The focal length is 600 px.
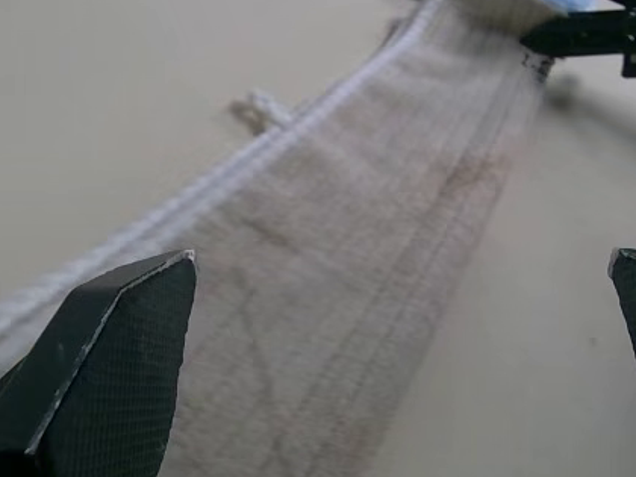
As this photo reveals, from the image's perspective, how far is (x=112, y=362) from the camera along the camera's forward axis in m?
0.071

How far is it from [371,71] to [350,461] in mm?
254

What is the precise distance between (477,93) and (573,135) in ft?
0.232

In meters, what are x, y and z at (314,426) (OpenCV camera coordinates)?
(-0.001, 0.056, 0.181)

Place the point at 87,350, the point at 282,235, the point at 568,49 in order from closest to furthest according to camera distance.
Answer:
the point at 87,350, the point at 282,235, the point at 568,49

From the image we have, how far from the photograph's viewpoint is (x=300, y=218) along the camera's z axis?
24.3 centimetres

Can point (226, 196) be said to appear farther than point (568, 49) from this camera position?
No

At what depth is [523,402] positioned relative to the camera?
0.210 meters

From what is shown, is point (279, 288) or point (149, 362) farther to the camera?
point (279, 288)

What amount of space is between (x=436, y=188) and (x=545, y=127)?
0.444 ft

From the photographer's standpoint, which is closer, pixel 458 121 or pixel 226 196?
pixel 226 196

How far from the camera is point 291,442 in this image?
0.174 meters

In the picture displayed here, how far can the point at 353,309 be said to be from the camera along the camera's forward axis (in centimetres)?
21.9

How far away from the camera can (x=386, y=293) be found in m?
0.230

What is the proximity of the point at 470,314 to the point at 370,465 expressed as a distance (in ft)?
0.273

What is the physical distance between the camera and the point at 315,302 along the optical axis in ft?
0.704

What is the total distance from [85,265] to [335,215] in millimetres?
100

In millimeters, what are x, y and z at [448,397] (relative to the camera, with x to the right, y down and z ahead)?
(45, 54, 203)

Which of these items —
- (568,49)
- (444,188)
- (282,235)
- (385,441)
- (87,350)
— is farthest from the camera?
(568,49)

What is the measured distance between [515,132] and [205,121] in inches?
7.57

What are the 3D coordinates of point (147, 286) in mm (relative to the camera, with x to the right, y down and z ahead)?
(-23, 7, 84)

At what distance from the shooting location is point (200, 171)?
0.847ft

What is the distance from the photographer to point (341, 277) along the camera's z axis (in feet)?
0.745
